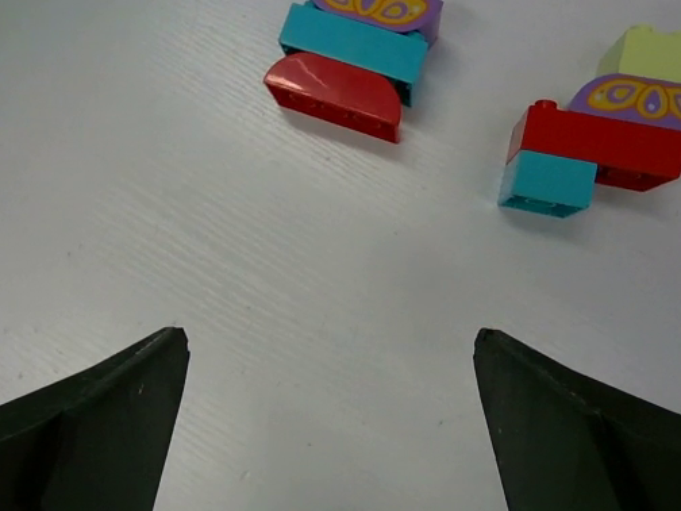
Work out how far point (673, 319) is from the camera's viewpoint. No need to be exact.

Roughly 239 mm from the viewpoint.

I want to know how far point (65, 175) is from the camera. No need to be exact.

274 mm or so.

In this picture, how far from the camera is point (445, 222)? No need to be exact.

I'd say 252 mm.

What is the distance between the camera and point (472, 495)? No need to be exact.

Around 243 mm.

What's the spatial distance between point (272, 208) and point (431, 146)? No need to be exact.

Around 82 mm, point to point.

What's the depth to point (584, 300)? No need to be exact.

Looks like 244 mm.

How far would I have to move to get from point (673, 319) to point (584, 300) in a straight line? No need to be exact.

Estimated: 39 mm.

Quick one: depth of point (431, 146)? No need to be exact.

256 mm from the camera.

